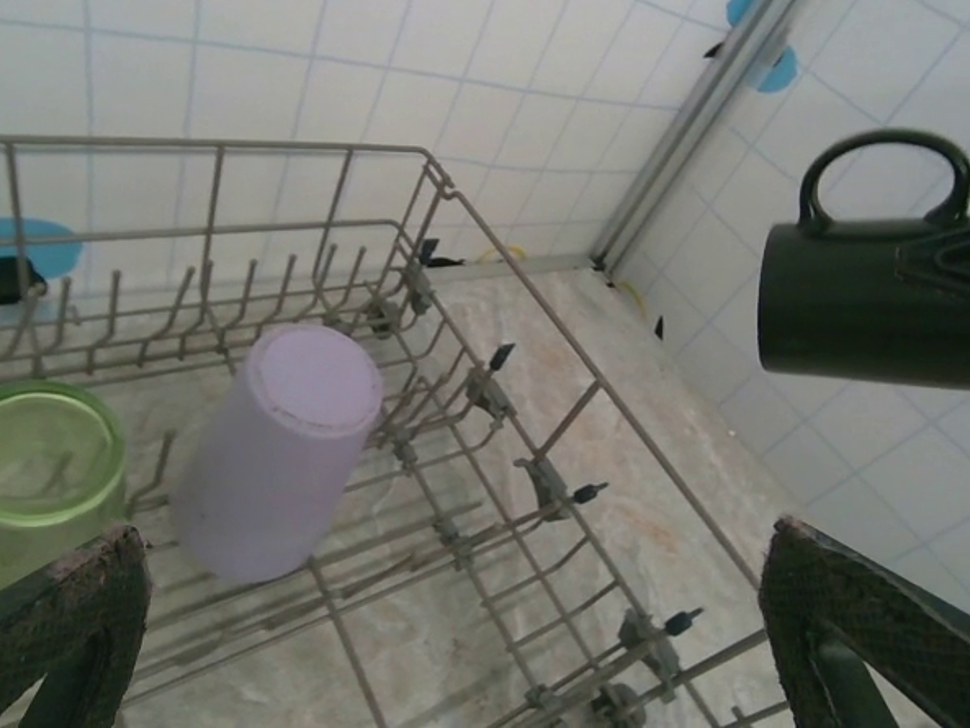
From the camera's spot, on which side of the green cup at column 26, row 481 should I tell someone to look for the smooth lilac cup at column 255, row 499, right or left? right
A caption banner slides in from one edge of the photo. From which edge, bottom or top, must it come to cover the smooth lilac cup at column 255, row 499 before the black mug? bottom
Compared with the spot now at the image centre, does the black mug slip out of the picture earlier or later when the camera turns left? earlier
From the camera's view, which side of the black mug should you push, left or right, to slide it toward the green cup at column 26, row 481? right
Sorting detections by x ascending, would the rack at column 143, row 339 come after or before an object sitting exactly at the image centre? before
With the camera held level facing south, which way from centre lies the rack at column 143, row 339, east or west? east
